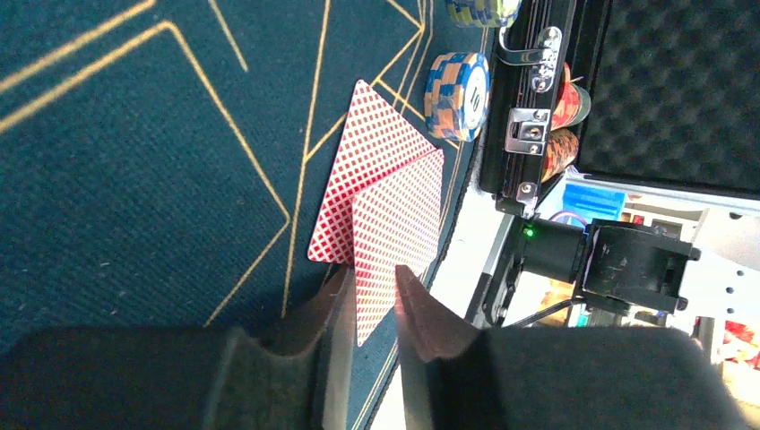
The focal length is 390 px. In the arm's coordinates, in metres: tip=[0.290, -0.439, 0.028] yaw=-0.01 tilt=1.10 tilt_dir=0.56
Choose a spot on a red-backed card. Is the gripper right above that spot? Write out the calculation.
Red-backed card: pixel (384, 143)
Spot straight below the gripper: (367, 264)
Error right in the image: about 0.017 m
Error up in the image: about 0.044 m
Image right, in the arm's axes = (cos(yaw), sin(yaw)) = (cos(-0.01), sin(-0.01)) = (1.000, -0.010)
Image up, in the arm's axes = (-sin(yaw), cos(yaw)) = (0.010, 1.000)
Move = error right * image right + error up * image up = 0.017 * (1.000, -0.010) + 0.044 * (0.010, 1.000) = (0.017, 0.044) m
Goal = tip + move = (0.290, -0.439) + (0.017, 0.044) = (0.307, -0.395) m
Distance to move = sqrt(0.017^2 + 0.044^2) = 0.047 m
Lined up (within 0.02 m)? 0.047 >= 0.02, so no
